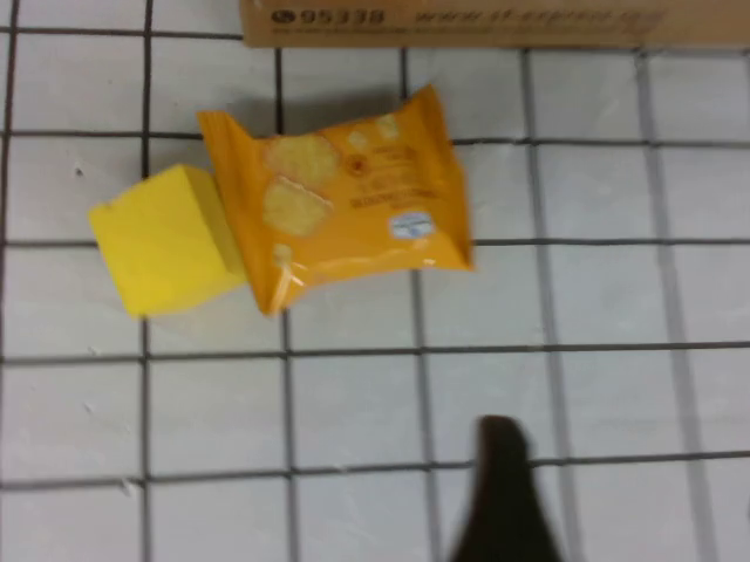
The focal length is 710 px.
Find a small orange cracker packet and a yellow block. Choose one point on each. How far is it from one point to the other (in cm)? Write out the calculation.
Small orange cracker packet: at (340, 193), depth ≈ 24.0 cm
Yellow block: at (165, 240), depth ≈ 22.2 cm
Difference in the image plane ≈ 5.7 cm
Depth difference = 24.0 − 22.2 = 1.8 cm
Distance = √(difference in the image plane² + depth difference²) = √(5.7² + 1.8²) = 6.0 cm
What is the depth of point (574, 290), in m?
0.271
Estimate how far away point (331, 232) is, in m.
0.237
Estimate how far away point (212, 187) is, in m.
0.233
